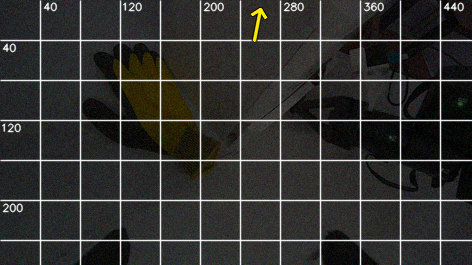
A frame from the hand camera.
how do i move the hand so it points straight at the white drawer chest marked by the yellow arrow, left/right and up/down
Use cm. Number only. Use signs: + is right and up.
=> [2.7, 8.0]
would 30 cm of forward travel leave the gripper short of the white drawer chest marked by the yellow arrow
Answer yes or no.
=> No.
